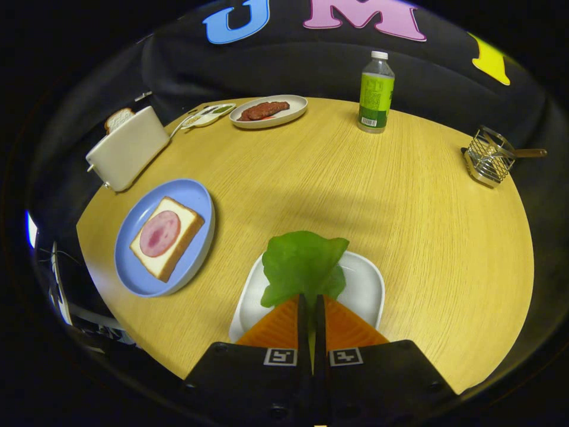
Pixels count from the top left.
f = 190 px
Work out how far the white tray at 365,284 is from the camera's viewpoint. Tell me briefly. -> Approximately 17.4 cm.
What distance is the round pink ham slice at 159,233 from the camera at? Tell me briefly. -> About 23.1 cm from the camera.
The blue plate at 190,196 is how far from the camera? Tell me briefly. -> 29.3 cm from the camera.
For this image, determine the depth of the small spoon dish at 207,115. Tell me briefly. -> Roughly 52.7 cm.
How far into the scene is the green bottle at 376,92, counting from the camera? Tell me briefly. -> Roughly 26.8 cm.
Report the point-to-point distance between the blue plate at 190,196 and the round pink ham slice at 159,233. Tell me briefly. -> Close to 9.1 cm.
